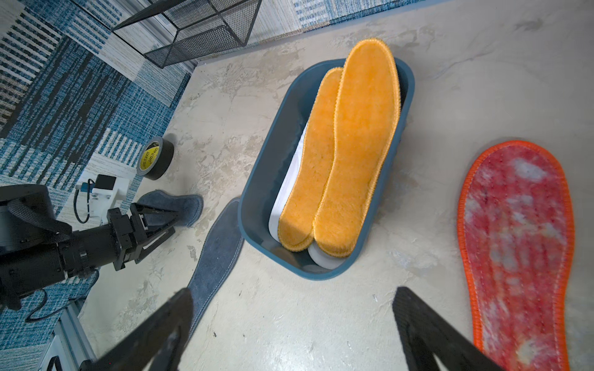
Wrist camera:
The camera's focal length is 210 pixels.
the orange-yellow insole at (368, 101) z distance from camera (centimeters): 24.8
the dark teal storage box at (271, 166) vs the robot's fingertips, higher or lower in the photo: higher
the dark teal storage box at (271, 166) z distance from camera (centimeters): 30.5
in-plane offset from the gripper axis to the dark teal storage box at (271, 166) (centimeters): 3.5 left, 2.7 down
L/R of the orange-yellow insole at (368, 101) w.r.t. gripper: right
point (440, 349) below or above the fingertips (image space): below
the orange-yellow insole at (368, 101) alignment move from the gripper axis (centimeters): 8.7 right, 5.9 up
